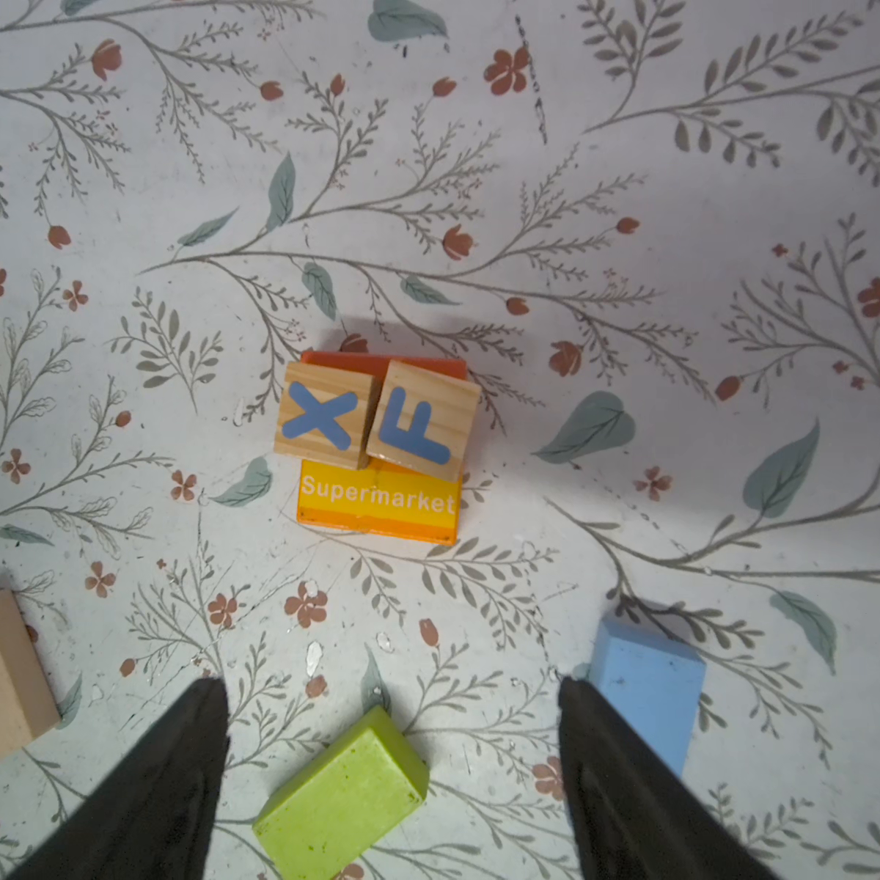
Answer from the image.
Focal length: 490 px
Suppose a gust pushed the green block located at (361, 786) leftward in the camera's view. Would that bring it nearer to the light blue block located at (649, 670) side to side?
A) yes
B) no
B)
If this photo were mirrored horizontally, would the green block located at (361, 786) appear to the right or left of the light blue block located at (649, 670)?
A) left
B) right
B)
